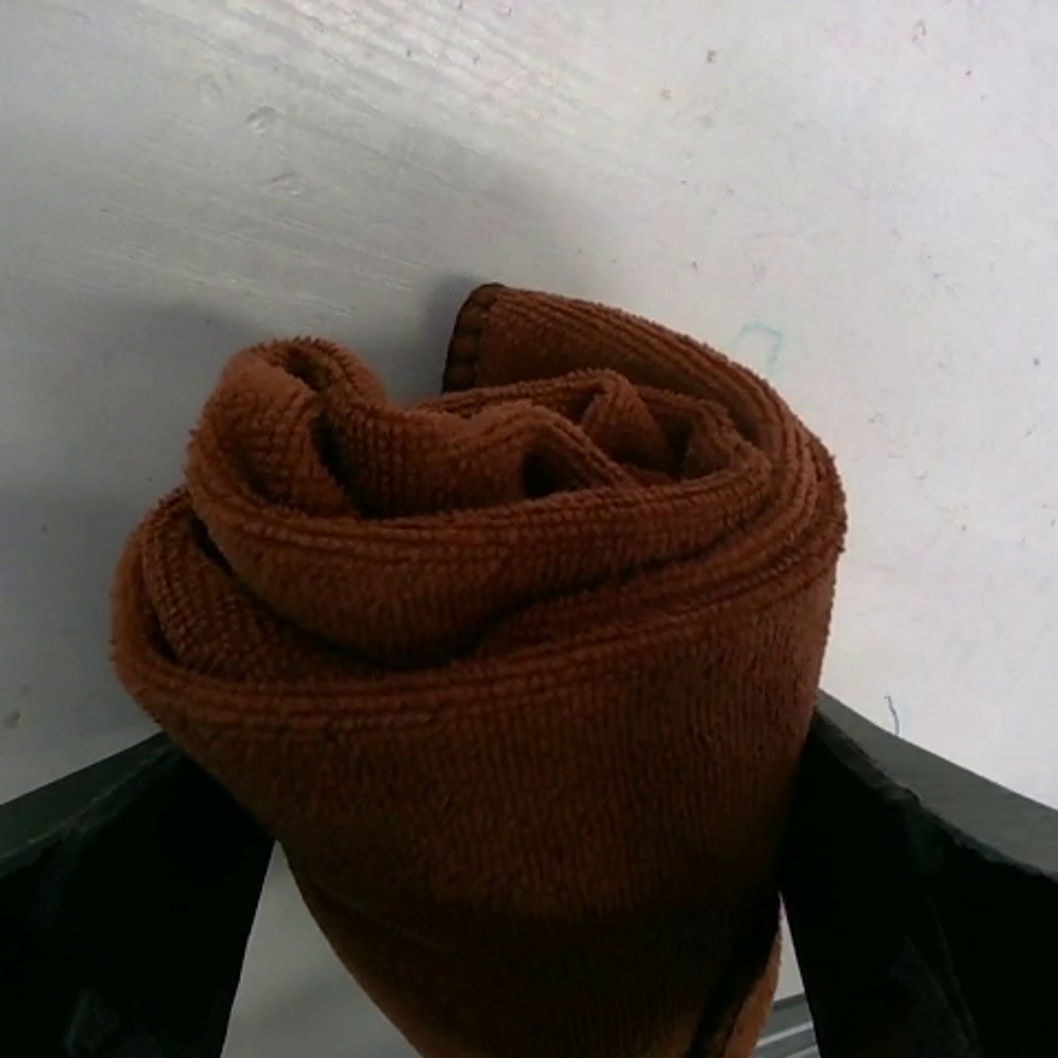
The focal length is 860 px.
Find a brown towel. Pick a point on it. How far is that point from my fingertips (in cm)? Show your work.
Where the fingertips would meet: at (524, 678), depth ≈ 14.8 cm
Brown towel: at (492, 638), depth ≈ 8.2 cm
Ahead = object depth − fingertip depth = 8.2 − 14.8 = -6.6 cm
Right of the fingertips ≈ 0.1 cm
Down from the fingertips ≈ -1.5 cm
Total distance = √(ahead² + right² + down²) = √((-6.6)² + 0.1² + (-1.5)²) = 6.8 cm
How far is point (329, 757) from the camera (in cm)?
7.9
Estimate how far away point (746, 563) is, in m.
0.085
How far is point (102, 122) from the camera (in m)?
0.105
